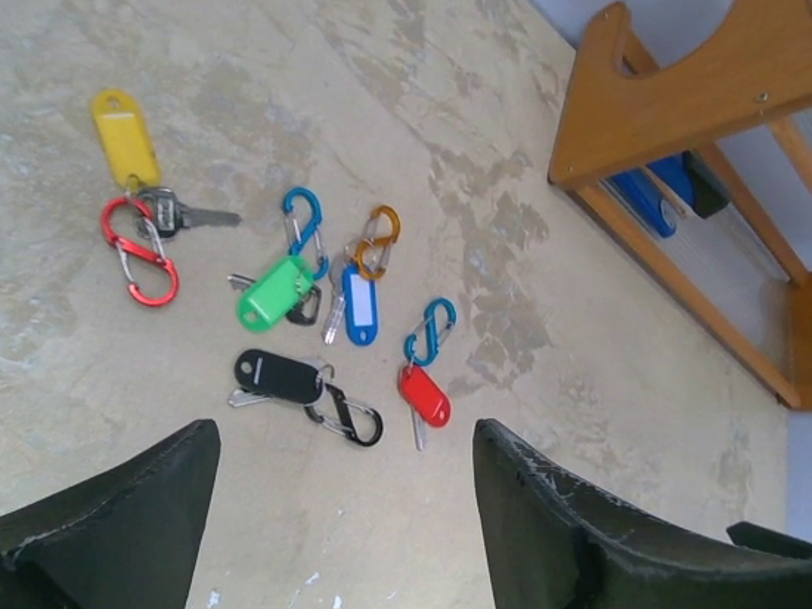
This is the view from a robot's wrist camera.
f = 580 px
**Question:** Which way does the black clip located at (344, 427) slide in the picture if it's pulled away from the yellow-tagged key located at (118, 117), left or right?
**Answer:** Right.

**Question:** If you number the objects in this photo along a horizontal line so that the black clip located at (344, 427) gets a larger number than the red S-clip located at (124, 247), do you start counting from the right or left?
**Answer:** Left.

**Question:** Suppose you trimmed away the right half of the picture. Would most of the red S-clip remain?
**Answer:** Yes.

